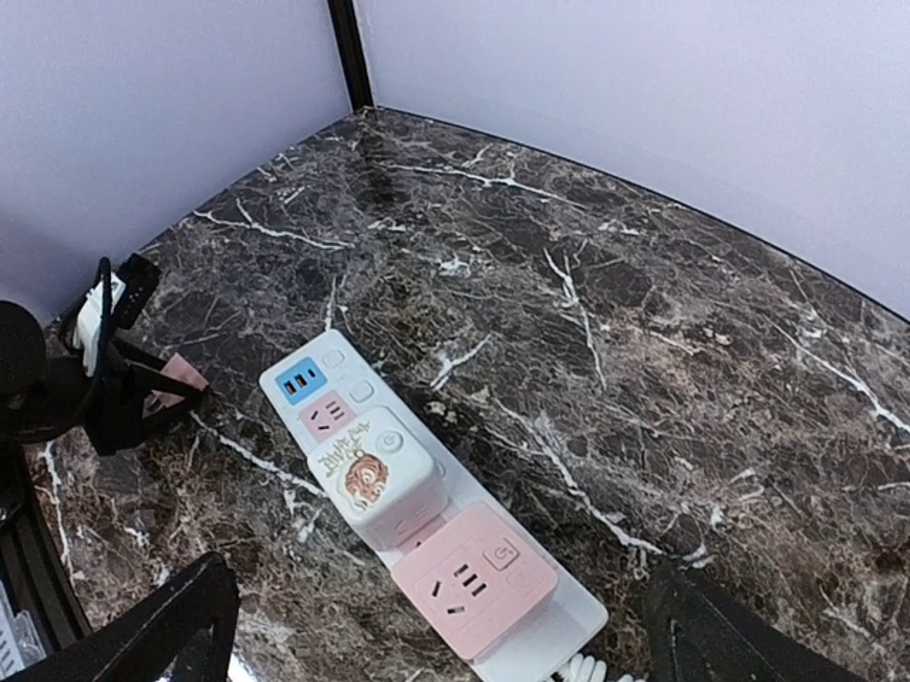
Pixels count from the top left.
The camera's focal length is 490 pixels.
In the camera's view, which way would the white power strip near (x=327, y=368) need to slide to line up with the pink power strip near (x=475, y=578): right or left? right
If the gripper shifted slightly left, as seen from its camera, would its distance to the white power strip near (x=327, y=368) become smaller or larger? smaller
